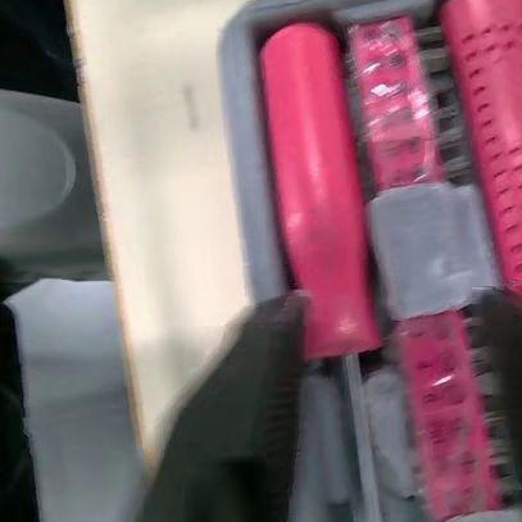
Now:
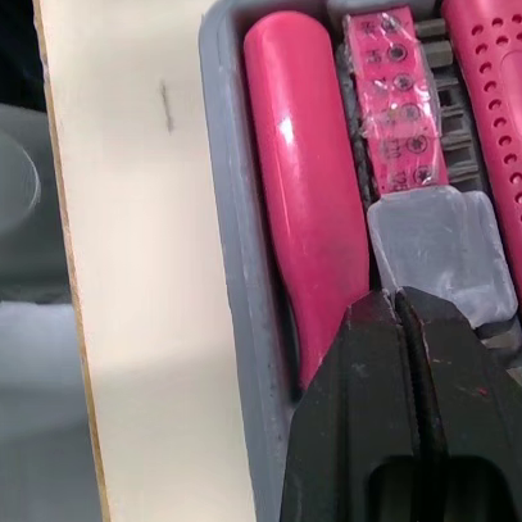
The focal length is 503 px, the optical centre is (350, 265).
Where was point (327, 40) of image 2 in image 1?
[335, 48]
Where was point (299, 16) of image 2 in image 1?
[309, 27]
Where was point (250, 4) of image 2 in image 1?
[265, 17]
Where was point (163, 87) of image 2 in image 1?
[188, 89]
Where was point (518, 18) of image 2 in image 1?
[507, 28]
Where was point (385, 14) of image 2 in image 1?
[386, 24]
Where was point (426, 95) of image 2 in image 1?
[421, 100]
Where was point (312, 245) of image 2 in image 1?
[319, 235]
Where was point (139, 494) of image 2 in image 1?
hidden
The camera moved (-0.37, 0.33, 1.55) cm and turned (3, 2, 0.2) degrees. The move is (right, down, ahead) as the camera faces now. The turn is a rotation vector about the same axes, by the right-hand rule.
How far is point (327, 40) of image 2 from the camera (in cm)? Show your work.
Same point in image 1: (335, 48)
Lens distortion: small
With the camera's turn undone = (335, 48) rotated by (-3, -2, -0.2) degrees = (317, 78)
Shift in y = 78 - 40 = 38 px
Pixels from centre = 78 - 265 = -187 px
Depth = (focal length · move down - pixels from centre · move ahead) / shift = (503 · 0.33 - (-187) · 1.55) / 38 = (165.99 - (-289.85)) / 38 = 455.84 / 38 = 12.0 cm
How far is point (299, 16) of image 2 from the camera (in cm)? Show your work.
Same point in image 1: (309, 27)
Lens distortion: small
With the camera's turn undone = (309, 27) rotated by (-3, -2, -0.2) degrees = (292, 58)
Shift in y = 58 - 16 = 42 px
Pixels from centre = 58 - 265 = -207 px
Depth = (focal length · move down - pixels from centre · move ahead) / shift = (503 · 0.33 - (-207) · 1.55) / 42 = (165.99 - (-320.85)) / 42 = 486.84 / 42 = 11.6 cm
